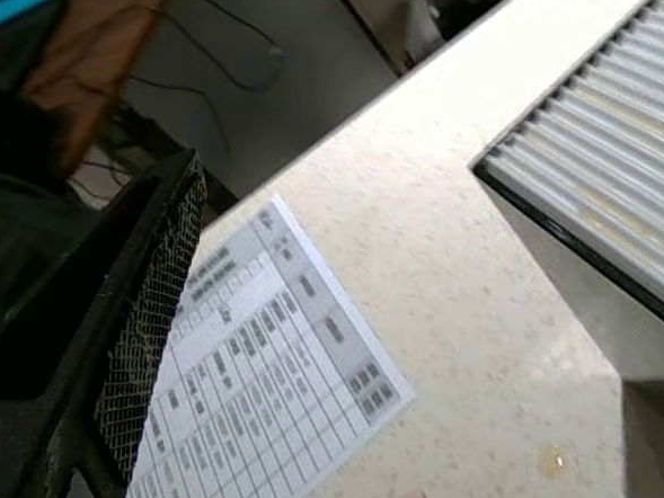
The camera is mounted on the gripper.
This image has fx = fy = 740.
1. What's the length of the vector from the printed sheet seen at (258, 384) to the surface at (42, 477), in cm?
approx. 35.6 centimetres
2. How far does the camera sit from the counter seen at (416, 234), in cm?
approx. 42.1 centimetres
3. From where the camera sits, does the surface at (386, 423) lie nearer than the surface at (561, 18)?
yes
